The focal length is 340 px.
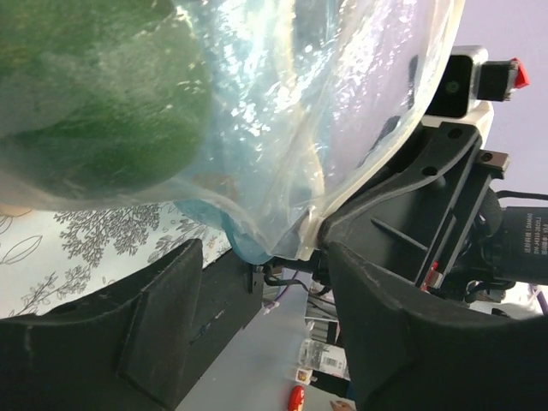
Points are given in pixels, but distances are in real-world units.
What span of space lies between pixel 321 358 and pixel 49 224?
0.743 m

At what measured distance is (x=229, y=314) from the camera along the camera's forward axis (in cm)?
40.4

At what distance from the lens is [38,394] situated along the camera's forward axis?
0.169ft

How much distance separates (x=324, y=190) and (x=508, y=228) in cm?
17.2

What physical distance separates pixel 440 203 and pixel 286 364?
23.98 inches

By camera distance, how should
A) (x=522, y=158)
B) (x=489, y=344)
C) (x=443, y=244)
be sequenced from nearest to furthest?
1. (x=489, y=344)
2. (x=443, y=244)
3. (x=522, y=158)

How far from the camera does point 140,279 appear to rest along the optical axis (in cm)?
9.7

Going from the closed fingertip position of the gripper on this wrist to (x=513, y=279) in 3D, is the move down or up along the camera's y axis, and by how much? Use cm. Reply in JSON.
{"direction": "down", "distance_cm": 3.4}

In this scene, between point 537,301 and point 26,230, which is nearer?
point 26,230

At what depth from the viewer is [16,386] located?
4.7cm

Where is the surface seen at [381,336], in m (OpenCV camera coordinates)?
(0.029, 0.033, 0.086)

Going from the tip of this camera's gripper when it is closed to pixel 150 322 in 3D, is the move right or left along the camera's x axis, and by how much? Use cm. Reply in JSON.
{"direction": "left", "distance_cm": 3.0}

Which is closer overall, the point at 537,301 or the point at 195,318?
the point at 195,318

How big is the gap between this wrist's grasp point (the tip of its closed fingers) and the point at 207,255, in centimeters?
20.0

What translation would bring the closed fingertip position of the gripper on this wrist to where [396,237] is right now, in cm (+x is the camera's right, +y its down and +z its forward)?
(7.3, -0.2, 3.5)

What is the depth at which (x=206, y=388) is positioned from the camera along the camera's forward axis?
37.8 cm

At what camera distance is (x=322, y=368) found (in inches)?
31.04

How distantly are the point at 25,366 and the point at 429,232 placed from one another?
191mm

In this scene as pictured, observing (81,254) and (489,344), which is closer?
(489,344)

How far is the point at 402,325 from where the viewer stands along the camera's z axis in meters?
0.073

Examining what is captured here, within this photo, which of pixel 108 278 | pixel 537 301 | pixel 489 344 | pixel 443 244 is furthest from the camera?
pixel 537 301

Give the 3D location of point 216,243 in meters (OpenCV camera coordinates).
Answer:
(-0.053, 0.036, 0.350)

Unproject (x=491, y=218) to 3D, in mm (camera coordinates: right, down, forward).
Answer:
(157, 7, 233)

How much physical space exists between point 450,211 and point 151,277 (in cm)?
17.1

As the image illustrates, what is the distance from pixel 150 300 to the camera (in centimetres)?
9.0

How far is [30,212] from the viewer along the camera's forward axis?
0.167 m

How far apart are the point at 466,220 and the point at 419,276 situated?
1.81 inches
